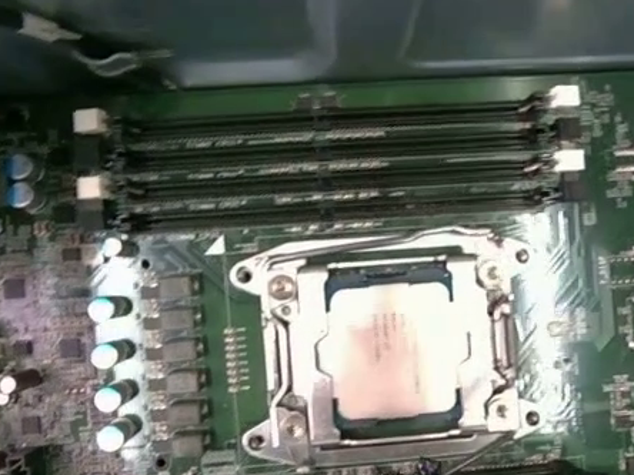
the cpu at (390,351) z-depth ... 0.182m
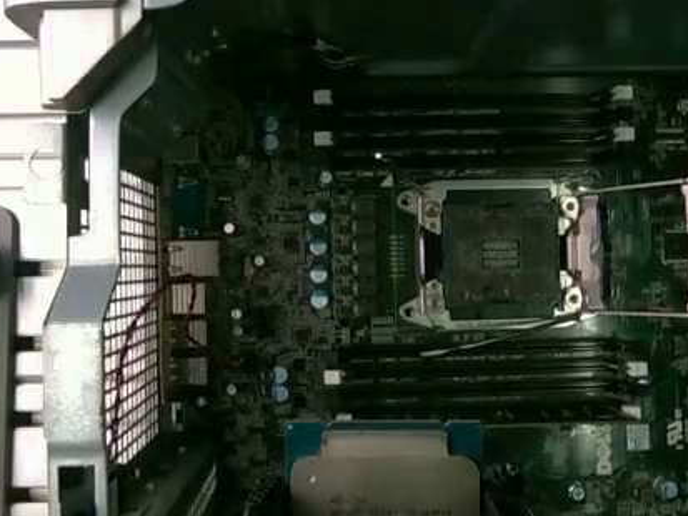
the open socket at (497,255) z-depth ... 0.334m
